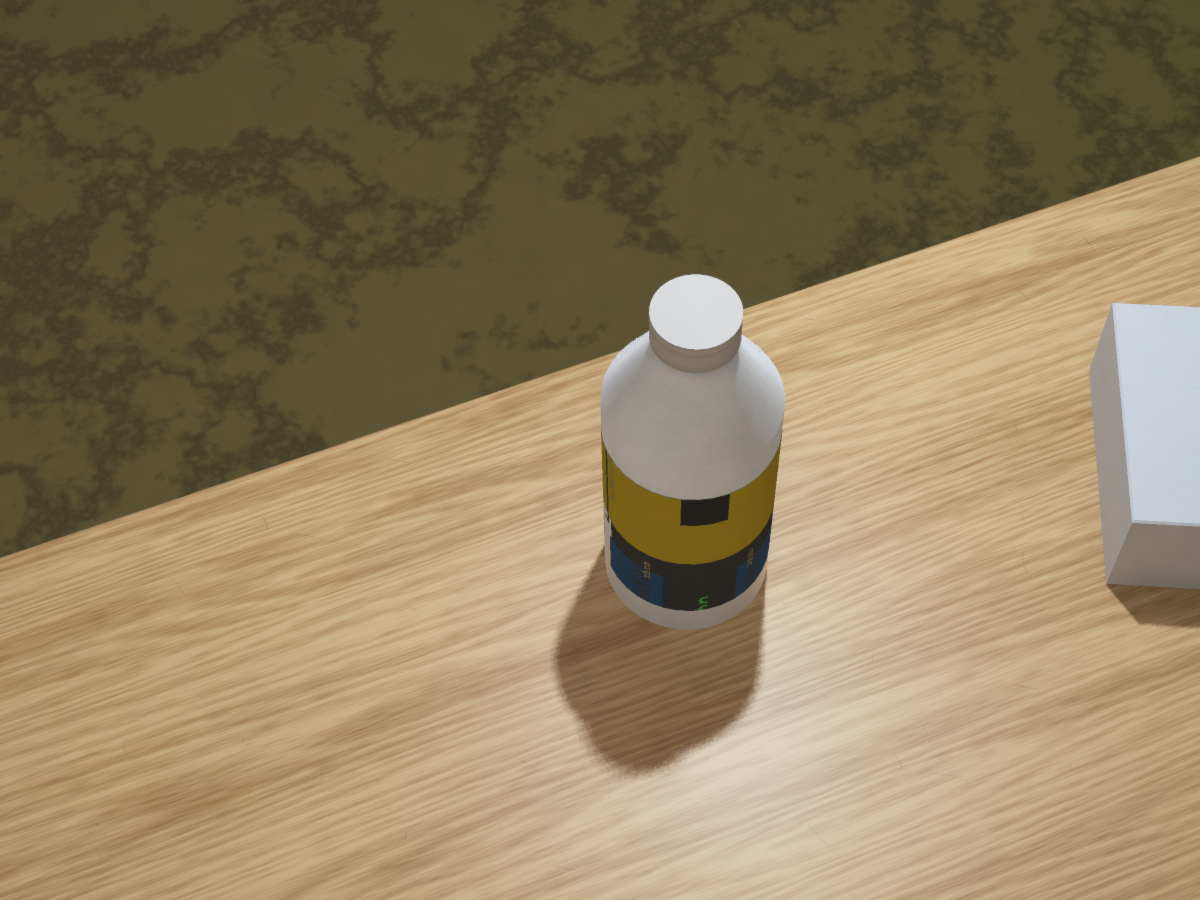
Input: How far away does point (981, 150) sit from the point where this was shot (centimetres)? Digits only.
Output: 194.5
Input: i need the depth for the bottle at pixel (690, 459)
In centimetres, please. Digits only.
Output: 62.1
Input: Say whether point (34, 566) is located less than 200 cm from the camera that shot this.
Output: yes
